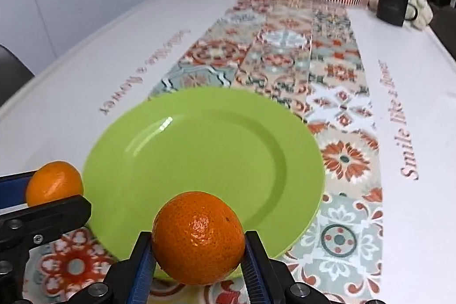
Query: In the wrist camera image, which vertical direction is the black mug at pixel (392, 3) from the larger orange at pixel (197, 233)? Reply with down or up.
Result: up
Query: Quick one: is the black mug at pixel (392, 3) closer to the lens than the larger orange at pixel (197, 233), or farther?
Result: farther
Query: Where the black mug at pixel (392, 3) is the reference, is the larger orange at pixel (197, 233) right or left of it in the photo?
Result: left
